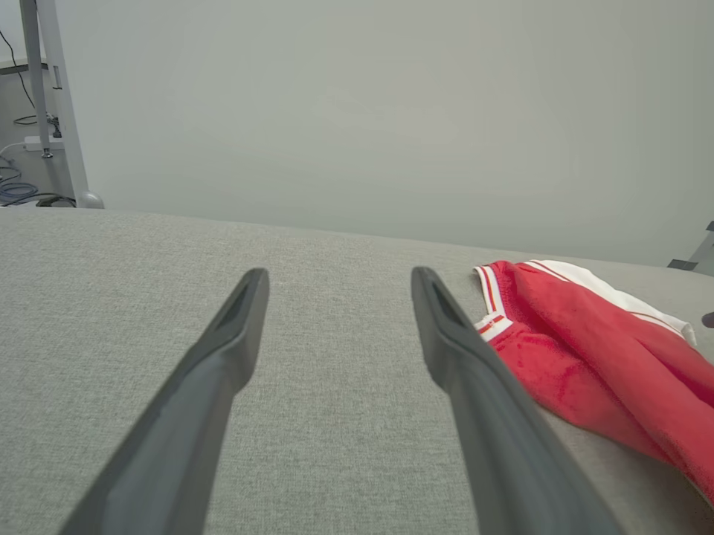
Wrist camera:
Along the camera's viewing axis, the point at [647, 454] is 24.4 centimetres out.
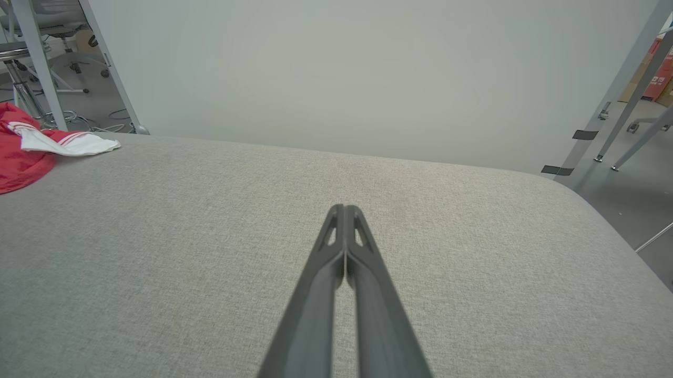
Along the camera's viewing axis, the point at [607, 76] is 45.9 centimetres out.
